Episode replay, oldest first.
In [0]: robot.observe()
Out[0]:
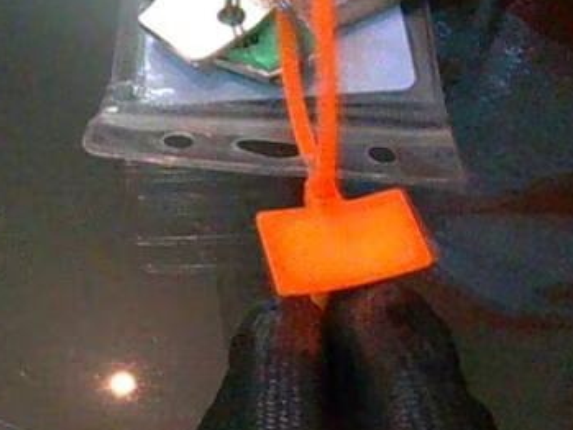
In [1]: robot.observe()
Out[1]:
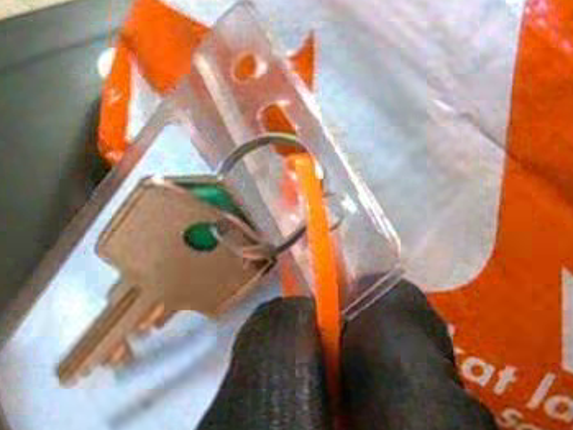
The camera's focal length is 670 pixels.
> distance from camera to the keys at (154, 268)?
~0.119 m.
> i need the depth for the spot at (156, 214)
~0.115 m.
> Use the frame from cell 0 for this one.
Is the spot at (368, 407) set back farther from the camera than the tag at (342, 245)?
No.
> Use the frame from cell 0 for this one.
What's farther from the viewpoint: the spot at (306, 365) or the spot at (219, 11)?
The spot at (219, 11).
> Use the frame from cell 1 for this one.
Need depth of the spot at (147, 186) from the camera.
~0.113 m.
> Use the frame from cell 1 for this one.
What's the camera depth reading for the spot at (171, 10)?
~0.287 m.
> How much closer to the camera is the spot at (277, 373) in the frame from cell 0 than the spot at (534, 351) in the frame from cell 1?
0.178 m.
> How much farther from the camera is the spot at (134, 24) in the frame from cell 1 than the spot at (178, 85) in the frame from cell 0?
0.184 m.
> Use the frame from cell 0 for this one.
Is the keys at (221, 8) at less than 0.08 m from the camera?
No.
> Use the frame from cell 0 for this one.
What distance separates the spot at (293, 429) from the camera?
~0.064 m.
